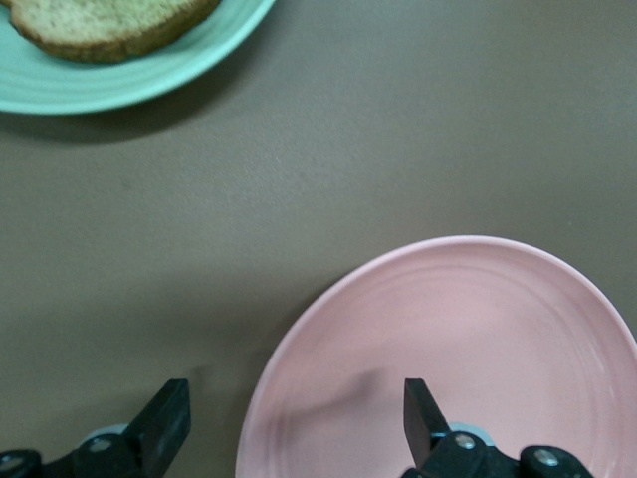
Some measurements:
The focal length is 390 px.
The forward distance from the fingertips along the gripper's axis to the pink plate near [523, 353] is 3.3 centimeters.
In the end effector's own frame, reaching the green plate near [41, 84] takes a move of 9.9 centimeters left, 12.5 centimeters up and 0.4 centimeters back.
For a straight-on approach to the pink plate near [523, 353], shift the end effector 11.3 centimeters right and 0.3 centimeters up.
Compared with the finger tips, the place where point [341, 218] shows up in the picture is higher.
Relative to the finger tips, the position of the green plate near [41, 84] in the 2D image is higher.
